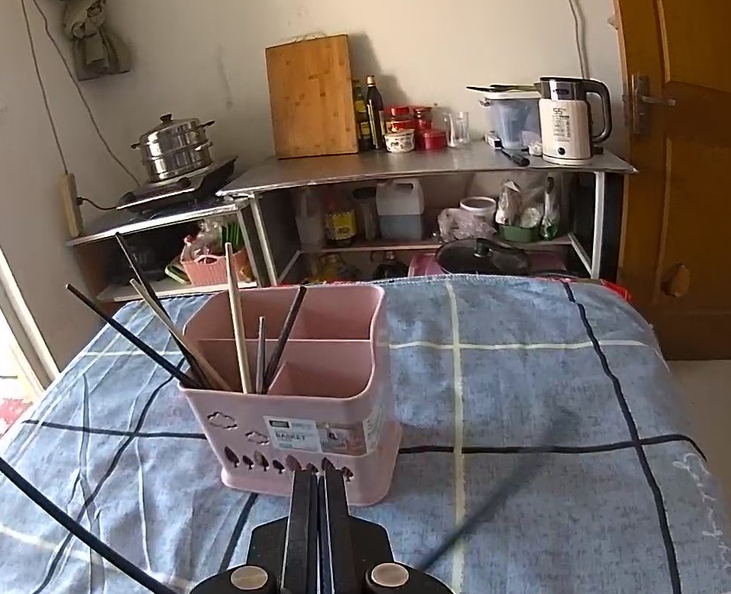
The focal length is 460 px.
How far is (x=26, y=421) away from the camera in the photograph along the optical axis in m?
0.47

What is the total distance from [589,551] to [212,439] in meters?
0.30

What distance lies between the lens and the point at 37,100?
1236 mm

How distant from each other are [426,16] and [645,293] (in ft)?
3.90

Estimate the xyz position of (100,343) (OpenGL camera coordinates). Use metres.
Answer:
(-0.405, -0.062, -0.625)

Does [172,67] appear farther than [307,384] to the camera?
Yes

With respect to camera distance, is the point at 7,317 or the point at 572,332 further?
the point at 7,317

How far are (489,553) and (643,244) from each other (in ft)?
4.47

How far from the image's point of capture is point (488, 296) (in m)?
0.59

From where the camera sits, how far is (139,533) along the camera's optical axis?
1.034 feet

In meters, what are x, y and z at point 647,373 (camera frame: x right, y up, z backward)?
(0.297, -0.067, -0.413)

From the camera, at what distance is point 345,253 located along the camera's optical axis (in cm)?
175.4

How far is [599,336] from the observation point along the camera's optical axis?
48.8cm

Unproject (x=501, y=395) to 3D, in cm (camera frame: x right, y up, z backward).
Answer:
(13.0, -8.9, -41.8)

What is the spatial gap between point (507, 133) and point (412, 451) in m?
1.26

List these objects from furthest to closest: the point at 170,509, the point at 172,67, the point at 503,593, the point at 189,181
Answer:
the point at 172,67 → the point at 189,181 → the point at 170,509 → the point at 503,593

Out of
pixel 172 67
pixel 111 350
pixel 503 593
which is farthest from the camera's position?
pixel 172 67

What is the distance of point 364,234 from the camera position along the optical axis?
169.5cm

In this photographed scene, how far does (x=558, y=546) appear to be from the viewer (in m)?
0.27

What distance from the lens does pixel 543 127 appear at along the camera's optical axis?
3.825 ft

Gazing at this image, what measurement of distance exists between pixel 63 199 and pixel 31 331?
0.49 m

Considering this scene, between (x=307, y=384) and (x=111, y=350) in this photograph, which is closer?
(x=307, y=384)

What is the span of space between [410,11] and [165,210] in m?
1.09
